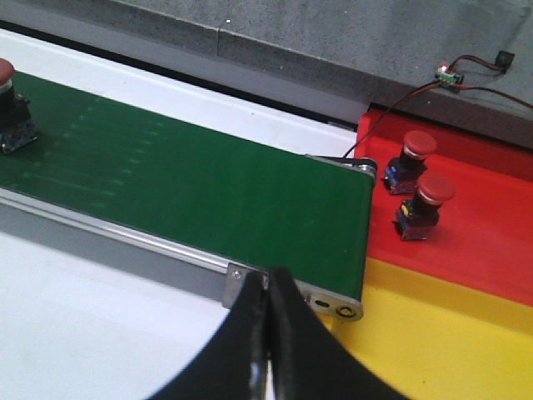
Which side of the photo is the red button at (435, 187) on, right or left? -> right
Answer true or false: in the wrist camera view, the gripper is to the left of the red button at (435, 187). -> true
